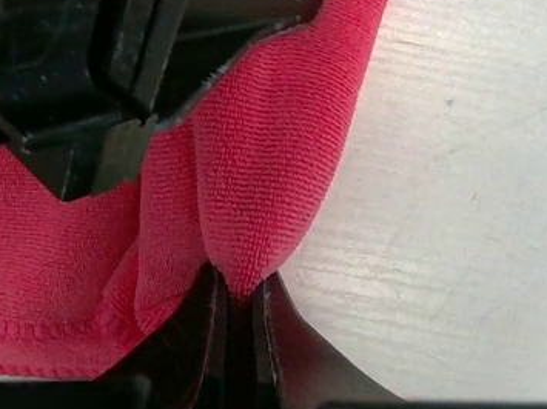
Depth-wise, of the spot at [533, 292] and the spot at [139, 182], the nearer is the spot at [139, 182].
The spot at [276, 180] lies at roughly 0.130 meters from the camera.
The camera sees the spot at [442, 320] at a depth of 0.184 meters.
